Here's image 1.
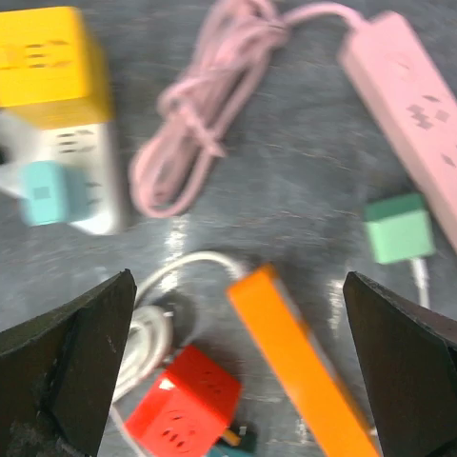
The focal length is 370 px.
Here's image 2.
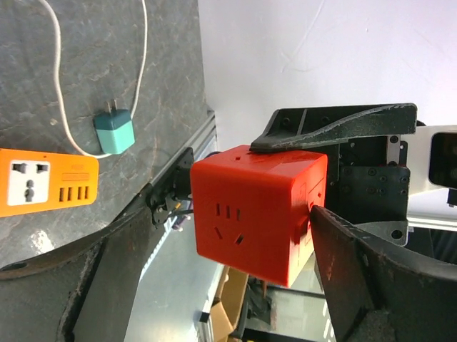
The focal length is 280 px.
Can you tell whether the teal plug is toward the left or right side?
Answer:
left
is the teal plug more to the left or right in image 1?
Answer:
left
